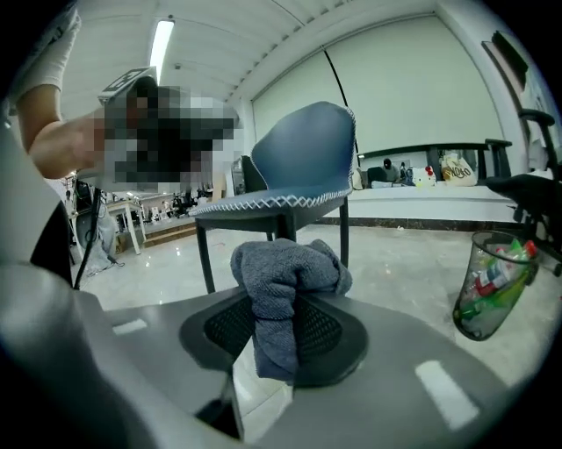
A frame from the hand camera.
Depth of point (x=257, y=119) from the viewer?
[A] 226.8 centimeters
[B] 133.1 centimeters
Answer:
[A] 226.8 centimeters
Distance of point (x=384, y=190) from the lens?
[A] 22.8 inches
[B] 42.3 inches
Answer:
[B] 42.3 inches
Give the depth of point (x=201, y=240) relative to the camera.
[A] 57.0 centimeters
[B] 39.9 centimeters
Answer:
[B] 39.9 centimeters
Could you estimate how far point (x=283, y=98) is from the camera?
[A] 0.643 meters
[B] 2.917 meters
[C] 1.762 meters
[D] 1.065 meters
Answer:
[C] 1.762 meters
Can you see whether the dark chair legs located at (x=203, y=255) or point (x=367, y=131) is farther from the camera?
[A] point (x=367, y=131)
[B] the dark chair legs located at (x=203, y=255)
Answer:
[A] point (x=367, y=131)
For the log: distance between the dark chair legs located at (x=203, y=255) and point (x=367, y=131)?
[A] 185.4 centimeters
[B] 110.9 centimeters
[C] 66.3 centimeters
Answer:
[A] 185.4 centimeters
